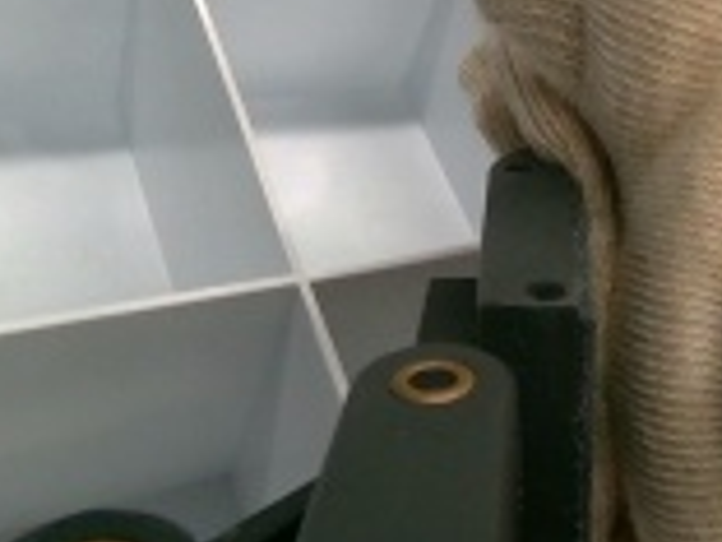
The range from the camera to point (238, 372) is 0.139m.
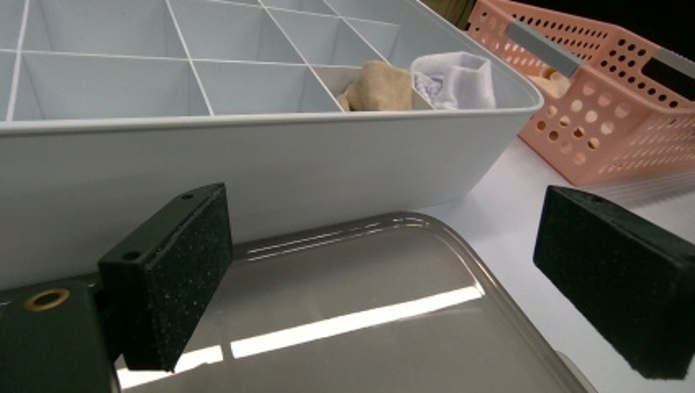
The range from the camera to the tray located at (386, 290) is 0.171m.
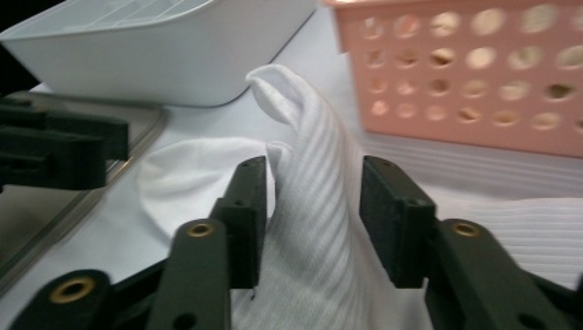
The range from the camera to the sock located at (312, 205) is 0.100m.
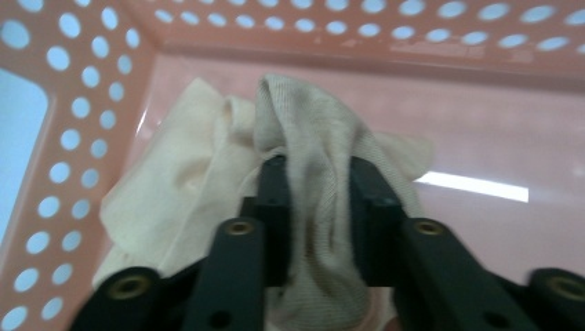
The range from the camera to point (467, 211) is 0.135m.
